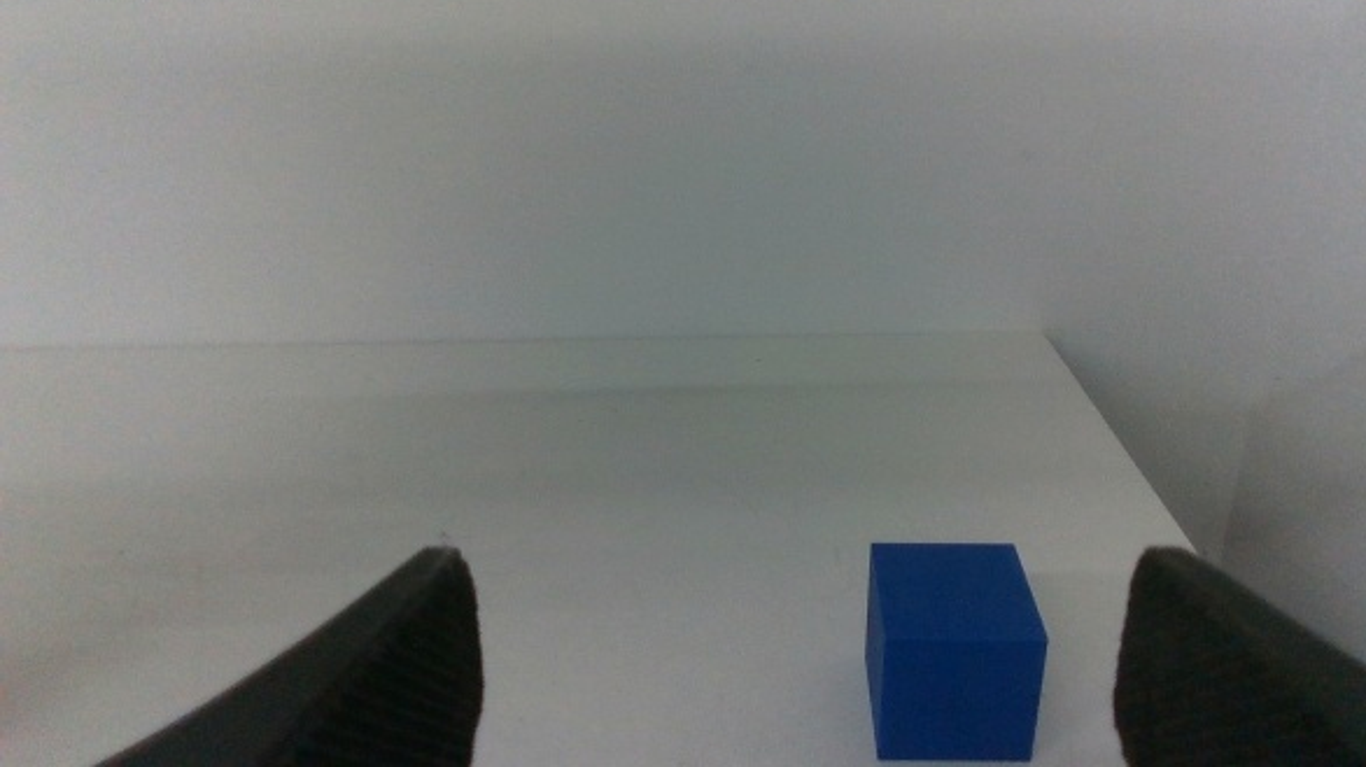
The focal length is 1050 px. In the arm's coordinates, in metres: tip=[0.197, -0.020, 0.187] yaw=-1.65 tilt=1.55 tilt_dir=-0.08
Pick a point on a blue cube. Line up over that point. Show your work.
Blue cube: at (956, 651)
Going straight down, the gripper lands: below the picture
Error right in the picture ~ 0.056 m
Error up in the picture ~ 0.161 m
Picture right, in the arm's axes = (cos(yaw), sin(yaw)) = (cos(-1.65), sin(-1.65)) = (-0.079, -0.997)
Picture up, in the arm's axes = (-sin(yaw), cos(yaw)) = (0.997, -0.079)
Move = error right * picture right + error up * picture up = 0.056 * (-0.079, -0.997) + 0.161 * (0.997, -0.079) = (0.156, -0.069) m
Target = tip + move = (0.197, -0.020) + (0.156, -0.069) = (0.353, -0.089) m
Length of the move = sqrt(0.156**2 + (-0.069)**2) = 0.171 m
Already lined up (within 0.02 m)? 0.171 >= 0.02, so no
